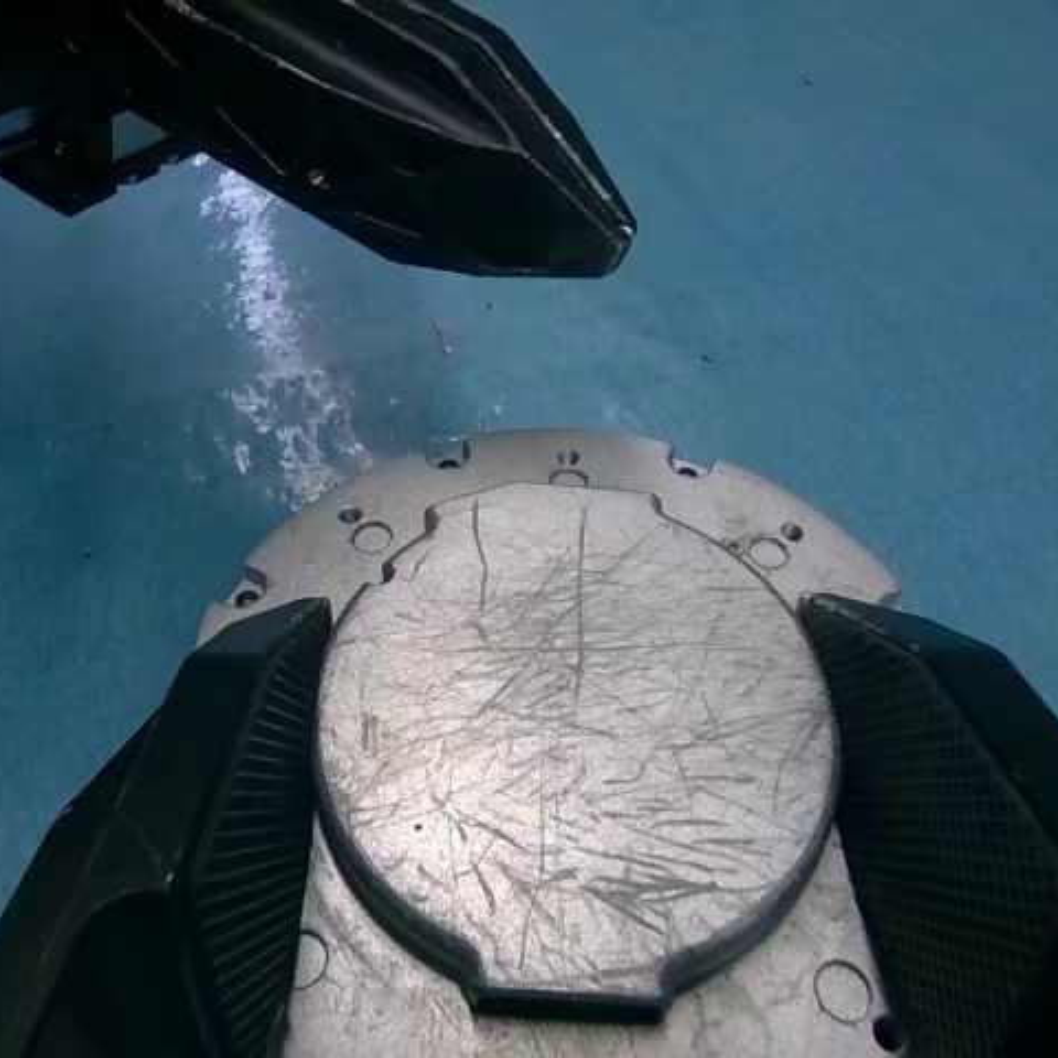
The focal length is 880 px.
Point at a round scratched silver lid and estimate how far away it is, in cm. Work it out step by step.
Location: (578, 737)
Endpoints: (374, 584), (777, 920)
Size in pixels = √((777 − 374)² + (920 − 584)²) = 525 px
Physical size ≈ 5.4 cm
Distance = focal length × physical size / size in pixels = 880 × 5.4 / 525 = 9.1 cm
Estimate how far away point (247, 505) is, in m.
0.164
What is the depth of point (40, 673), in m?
0.142
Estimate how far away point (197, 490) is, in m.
0.166
